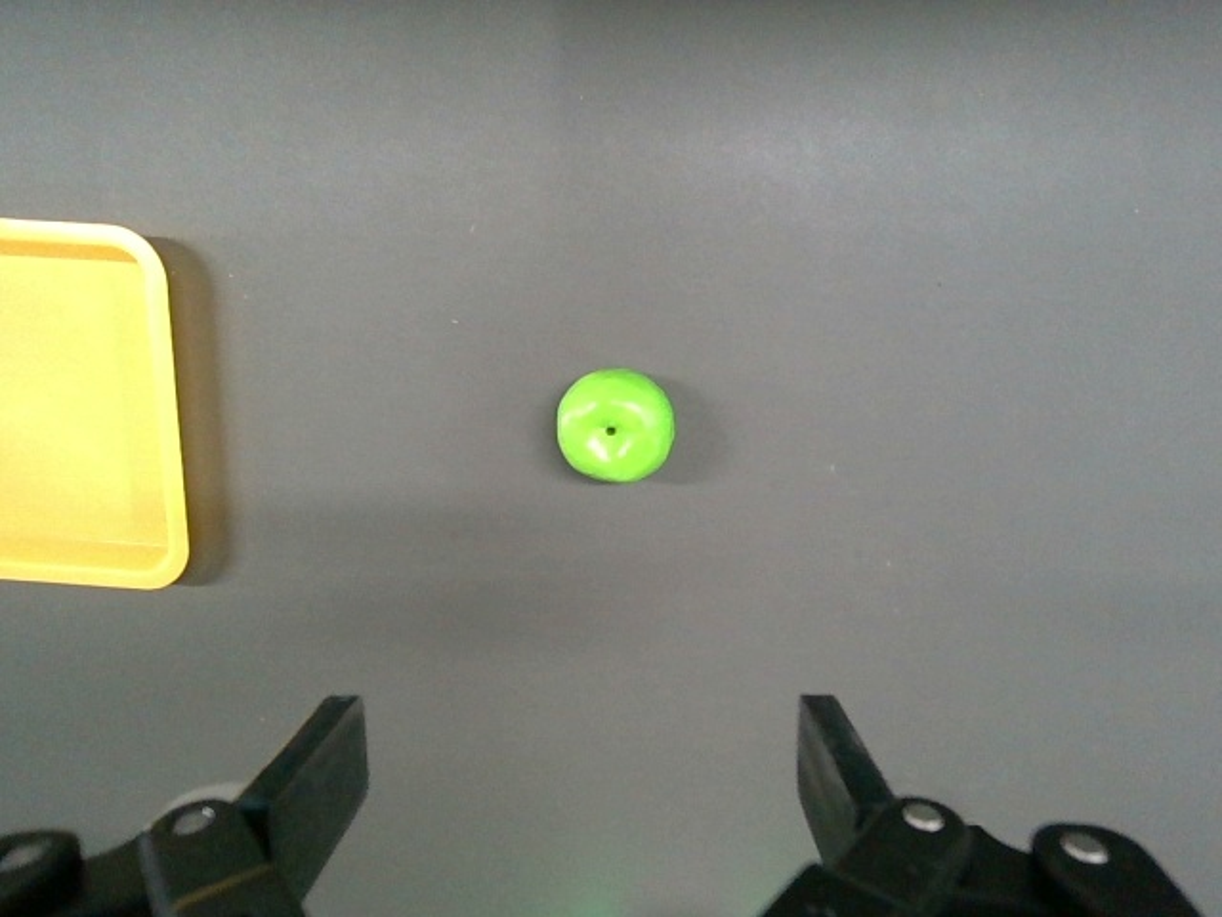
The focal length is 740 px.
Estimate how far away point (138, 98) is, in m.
0.503
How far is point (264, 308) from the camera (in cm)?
53.2
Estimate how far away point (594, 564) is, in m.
0.565
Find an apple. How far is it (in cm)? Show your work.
Pixel: (613, 415)
Opposite edges: (558, 426), (673, 426)
Size in pixels = 673 − 558 = 115 px
Real size ≈ 7.5 cm
Depth = focal length × real size / size in pixels = 740 × 7.5 / 115 = 48.3 cm
